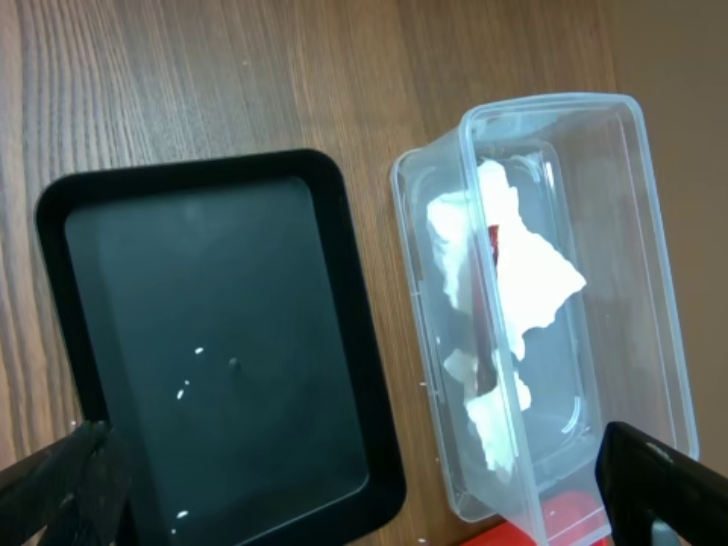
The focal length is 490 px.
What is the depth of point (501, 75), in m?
0.469
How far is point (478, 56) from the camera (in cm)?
45.8
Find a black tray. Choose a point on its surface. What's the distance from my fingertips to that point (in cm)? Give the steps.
Where the fingertips would meet: at (358, 448), depth ~ 9.5 cm
Black tray: at (199, 251), depth ~ 33.9 cm
Ahead = object depth - fingertip depth = 33.9 - 9.5 = 24.4 cm
Right of the fingertips ~ -11.2 cm
Down from the fingertips ~ -5.0 cm
Straight-line distance = sqrt(ahead**2 + right**2 + down**2) = sqrt(24.4**2 + (-11.2)**2 + (-5.0)**2) = 27.3 cm
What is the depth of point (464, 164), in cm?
31.7
